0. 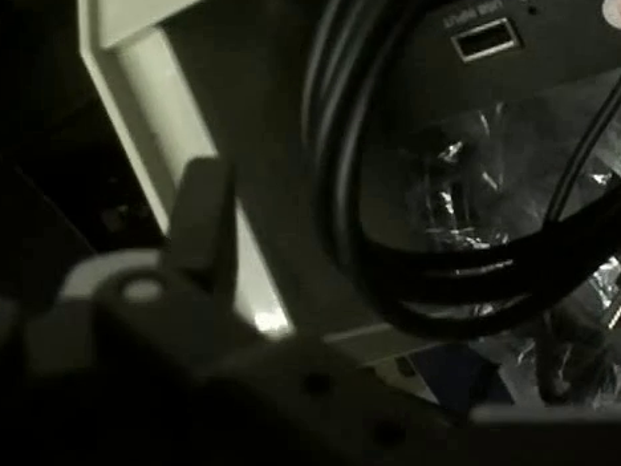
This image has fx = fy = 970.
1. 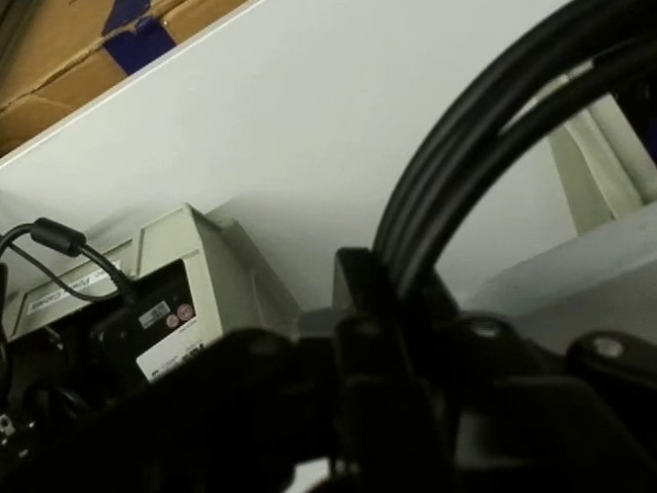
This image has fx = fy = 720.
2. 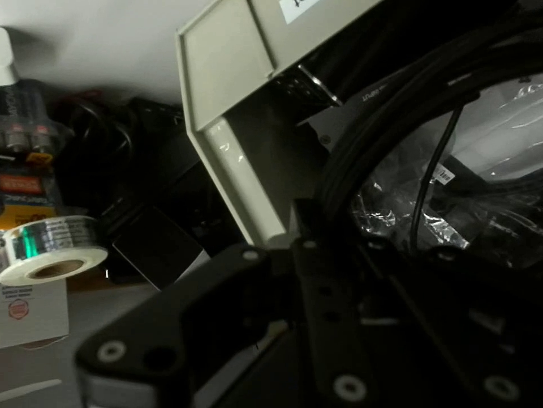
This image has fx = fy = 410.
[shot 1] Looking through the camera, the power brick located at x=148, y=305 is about 449 mm away.
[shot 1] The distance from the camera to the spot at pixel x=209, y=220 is 554 mm.
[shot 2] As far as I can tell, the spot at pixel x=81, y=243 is 254 mm from the camera.
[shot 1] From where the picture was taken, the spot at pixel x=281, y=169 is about 557 mm away.
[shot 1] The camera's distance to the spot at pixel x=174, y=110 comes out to 519 mm.
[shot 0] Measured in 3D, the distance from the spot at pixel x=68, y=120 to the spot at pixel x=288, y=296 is 157 mm.
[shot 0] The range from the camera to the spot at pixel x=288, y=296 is 252 mm.
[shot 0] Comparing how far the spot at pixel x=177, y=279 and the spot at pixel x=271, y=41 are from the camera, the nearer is the spot at pixel x=177, y=279.
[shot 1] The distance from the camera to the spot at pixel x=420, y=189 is 153 mm.
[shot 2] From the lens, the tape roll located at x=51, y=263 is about 254 mm away.
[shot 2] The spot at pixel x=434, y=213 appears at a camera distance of 315 mm.
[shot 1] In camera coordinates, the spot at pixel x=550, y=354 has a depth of 133 mm.
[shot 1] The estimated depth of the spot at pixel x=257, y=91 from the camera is 520 mm.
